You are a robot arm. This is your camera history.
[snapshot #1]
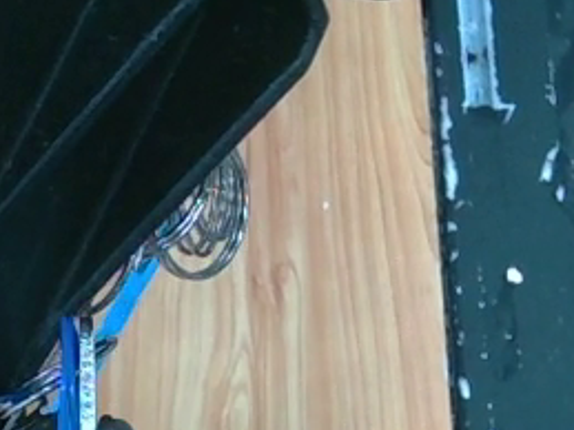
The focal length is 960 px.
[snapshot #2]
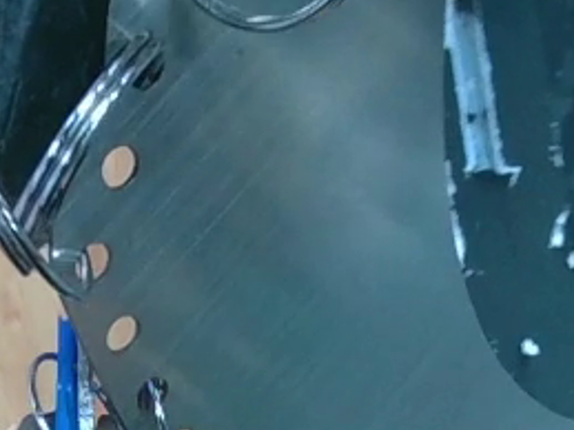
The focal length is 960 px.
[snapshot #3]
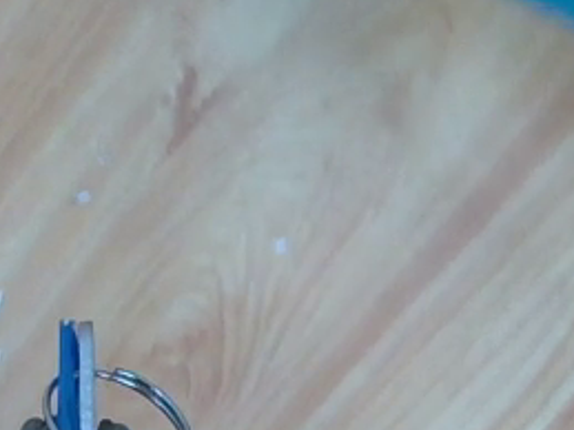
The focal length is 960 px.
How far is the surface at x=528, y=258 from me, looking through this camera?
275 mm.
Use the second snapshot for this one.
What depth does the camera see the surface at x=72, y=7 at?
82 mm.
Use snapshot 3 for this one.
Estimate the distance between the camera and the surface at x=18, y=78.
247 mm.
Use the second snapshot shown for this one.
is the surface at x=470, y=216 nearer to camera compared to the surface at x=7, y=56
Nope.
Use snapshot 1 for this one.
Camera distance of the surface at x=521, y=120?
380 mm.
